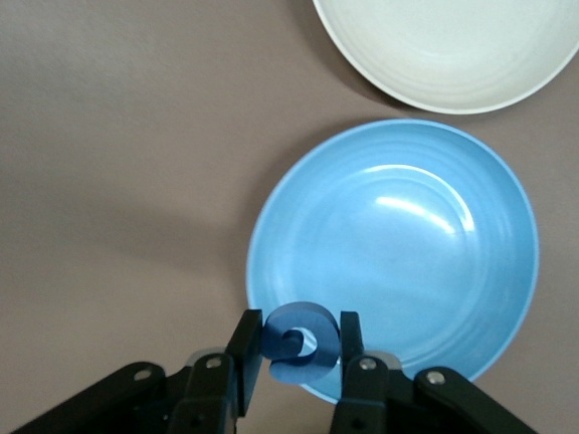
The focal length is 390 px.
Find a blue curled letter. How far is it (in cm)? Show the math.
Position in the image: (282, 341)
Edges: (301, 301), (301, 383)
Size in the image = 383 - 301 = 82 px
Actual size ≈ 3.1 cm
Distance = focal length · actual size / size in the image = 390 · 3.1 / 82 = 14.7 cm
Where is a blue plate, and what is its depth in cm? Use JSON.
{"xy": [400, 223], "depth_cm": 27.2}
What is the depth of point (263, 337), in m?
0.15
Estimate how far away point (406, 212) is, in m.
0.27
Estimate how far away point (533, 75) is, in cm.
25.5
